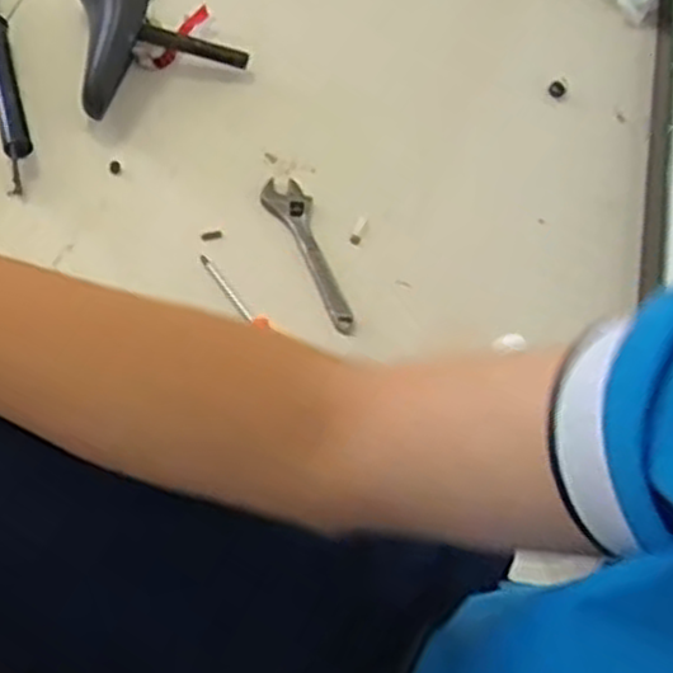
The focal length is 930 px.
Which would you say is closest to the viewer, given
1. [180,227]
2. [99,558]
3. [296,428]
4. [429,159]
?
[296,428]

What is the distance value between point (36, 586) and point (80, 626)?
0.03m

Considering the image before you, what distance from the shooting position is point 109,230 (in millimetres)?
982

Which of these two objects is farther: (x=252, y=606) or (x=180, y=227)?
(x=180, y=227)

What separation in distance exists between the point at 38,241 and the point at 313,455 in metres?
0.70

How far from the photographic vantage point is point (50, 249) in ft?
3.17

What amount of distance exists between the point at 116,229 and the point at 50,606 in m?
0.64

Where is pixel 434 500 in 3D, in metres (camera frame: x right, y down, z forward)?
(0.034, 0.057, 0.350)

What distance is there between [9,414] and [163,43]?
2.593ft

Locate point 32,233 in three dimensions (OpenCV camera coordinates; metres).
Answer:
(-0.331, -0.111, 0.973)

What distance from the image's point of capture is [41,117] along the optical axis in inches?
39.36

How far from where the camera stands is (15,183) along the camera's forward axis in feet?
3.18

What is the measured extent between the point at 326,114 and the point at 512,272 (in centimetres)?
26.8

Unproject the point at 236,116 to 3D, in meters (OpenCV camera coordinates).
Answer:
(-0.114, -0.254, 1.044)

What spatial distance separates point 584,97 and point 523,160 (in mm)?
125

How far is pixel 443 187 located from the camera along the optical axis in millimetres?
1091

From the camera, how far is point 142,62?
107.6cm

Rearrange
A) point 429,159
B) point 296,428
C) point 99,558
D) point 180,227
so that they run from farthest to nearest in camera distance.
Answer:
point 429,159 > point 180,227 > point 99,558 > point 296,428

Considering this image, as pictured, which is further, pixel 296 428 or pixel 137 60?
pixel 137 60

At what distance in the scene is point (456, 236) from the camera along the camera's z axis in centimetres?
106.2

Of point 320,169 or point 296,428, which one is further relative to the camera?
point 320,169

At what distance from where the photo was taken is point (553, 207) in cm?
107.7

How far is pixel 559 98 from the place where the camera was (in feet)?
3.82
